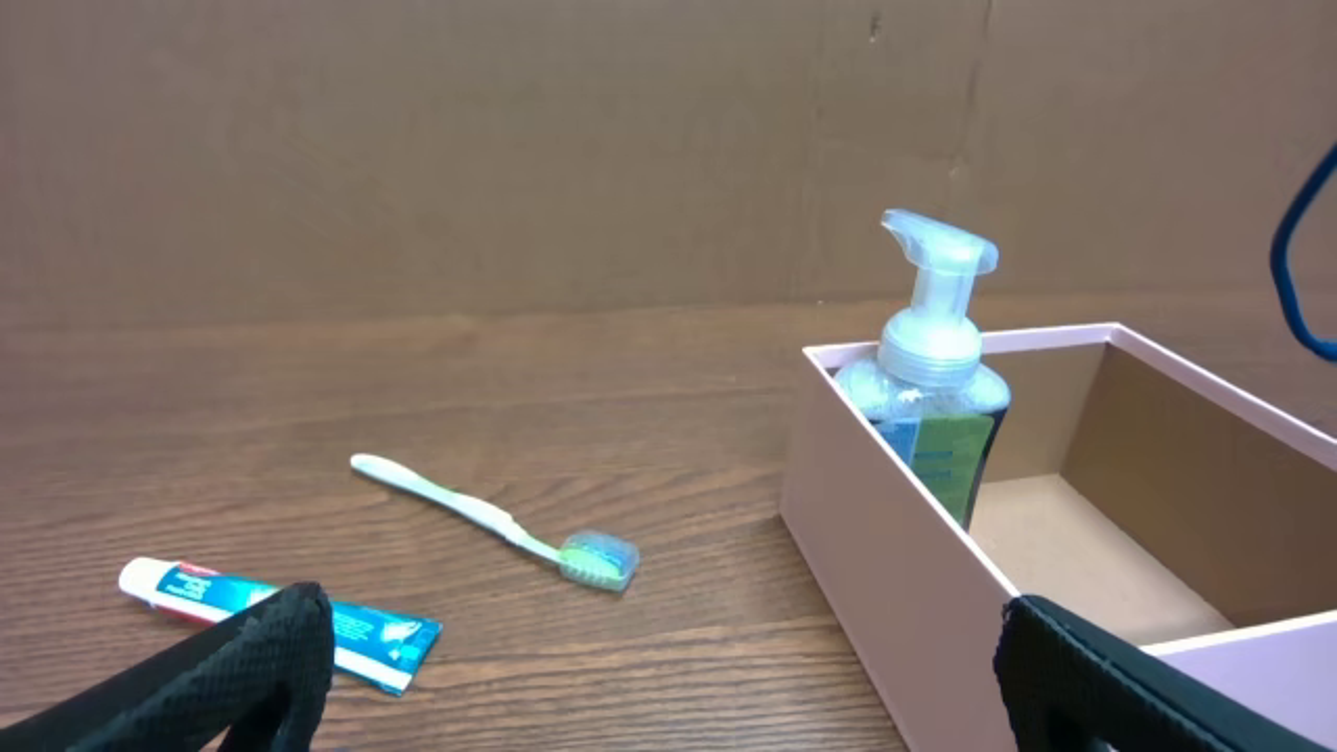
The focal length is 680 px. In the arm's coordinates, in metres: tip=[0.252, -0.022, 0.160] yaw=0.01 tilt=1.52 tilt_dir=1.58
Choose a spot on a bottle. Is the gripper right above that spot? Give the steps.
Bottle: pixel (926, 393)
Spot straight below the gripper: below the image
Error right in the image ≈ 0.115 m
Error up in the image ≈ 0.189 m
Image right, in the arm's axes = (cos(yaw), sin(yaw)) = (cos(0.01), sin(0.01)) = (1.000, 0.010)
Image up, in the arm's axes = (-sin(yaw), cos(yaw)) = (-0.010, 1.000)
Move = error right × image right + error up × image up = 0.115 × (1.000, 0.010) + 0.189 × (-0.010, 1.000) = (0.113, 0.190) m
Target = tip + move = (0.252, -0.022) + (0.113, 0.190) = (0.365, 0.168) m
Length of the move = √(0.113² + 0.190²) = 0.221 m
Lined up (within 0.02 m)? 0.221 ≥ 0.02, so no
